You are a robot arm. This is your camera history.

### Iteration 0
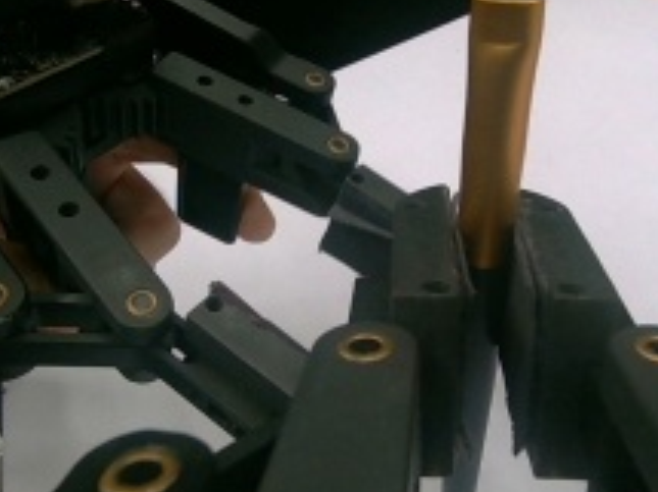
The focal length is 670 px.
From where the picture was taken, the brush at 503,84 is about 8.1 cm away.

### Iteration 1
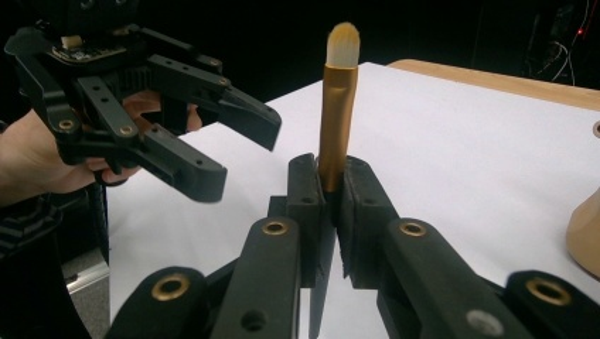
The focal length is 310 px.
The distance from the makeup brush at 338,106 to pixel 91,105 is 12.4 cm.
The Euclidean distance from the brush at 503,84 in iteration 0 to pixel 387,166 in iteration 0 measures 30.4 cm.

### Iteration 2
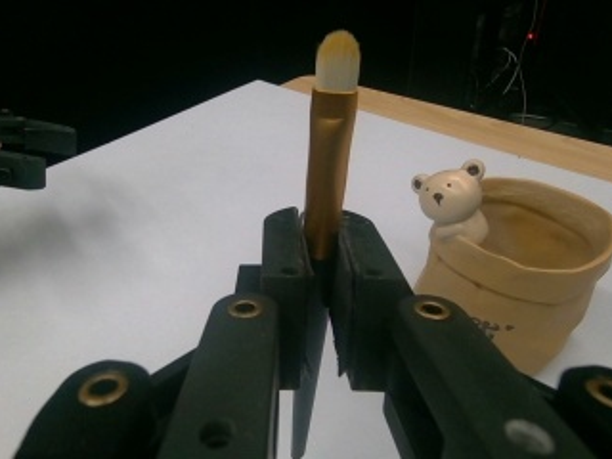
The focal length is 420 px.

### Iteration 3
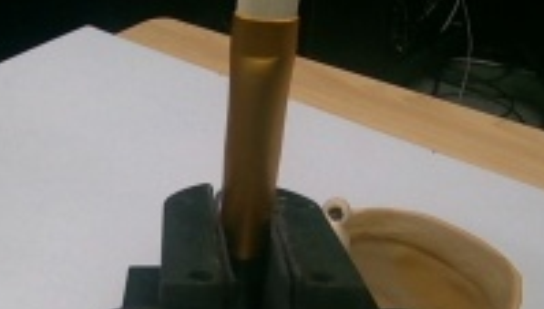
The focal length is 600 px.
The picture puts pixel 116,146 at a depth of 43.7 cm.
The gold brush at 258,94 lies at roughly 8.9 cm from the camera.
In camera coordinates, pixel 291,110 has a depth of 47.0 cm.
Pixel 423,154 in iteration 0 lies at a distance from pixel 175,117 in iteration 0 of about 23.9 cm.
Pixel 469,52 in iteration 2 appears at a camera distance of 145.4 cm.
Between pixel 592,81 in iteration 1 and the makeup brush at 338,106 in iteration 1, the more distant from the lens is pixel 592,81 in iteration 1.
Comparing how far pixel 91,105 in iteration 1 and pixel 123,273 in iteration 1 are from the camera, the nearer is pixel 91,105 in iteration 1.
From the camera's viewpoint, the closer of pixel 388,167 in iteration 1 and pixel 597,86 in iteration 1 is pixel 388,167 in iteration 1.
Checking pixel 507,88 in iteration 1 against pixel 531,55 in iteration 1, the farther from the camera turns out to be pixel 531,55 in iteration 1.
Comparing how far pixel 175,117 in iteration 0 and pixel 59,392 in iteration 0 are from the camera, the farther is pixel 59,392 in iteration 0.
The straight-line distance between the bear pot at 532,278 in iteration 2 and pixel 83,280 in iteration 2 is 30.6 cm.
